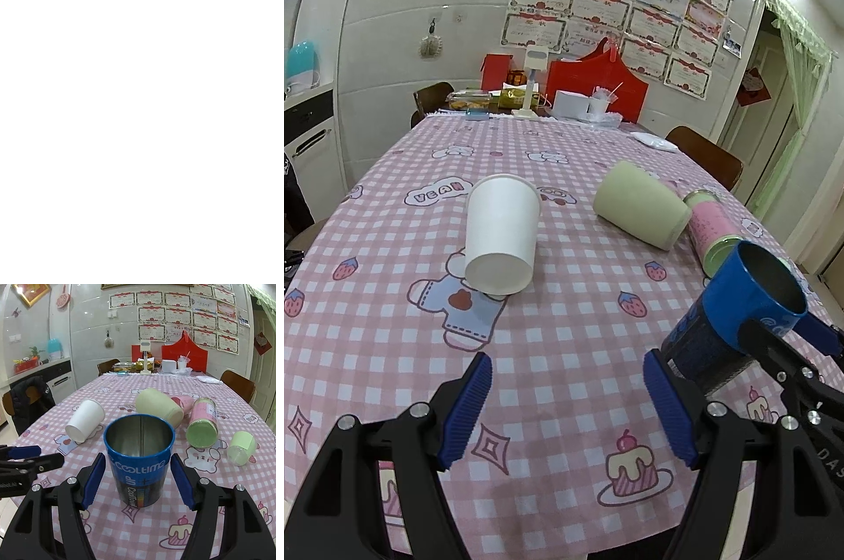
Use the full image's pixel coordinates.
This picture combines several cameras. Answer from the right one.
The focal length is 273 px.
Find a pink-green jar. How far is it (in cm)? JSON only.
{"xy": [711, 229], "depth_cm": 28.9}
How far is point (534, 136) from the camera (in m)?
0.55
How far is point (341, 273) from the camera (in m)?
0.19
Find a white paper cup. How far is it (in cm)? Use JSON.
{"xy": [500, 242], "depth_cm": 18.7}
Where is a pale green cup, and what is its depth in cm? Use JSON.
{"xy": [641, 211], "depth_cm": 28.3}
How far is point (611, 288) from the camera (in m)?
0.26
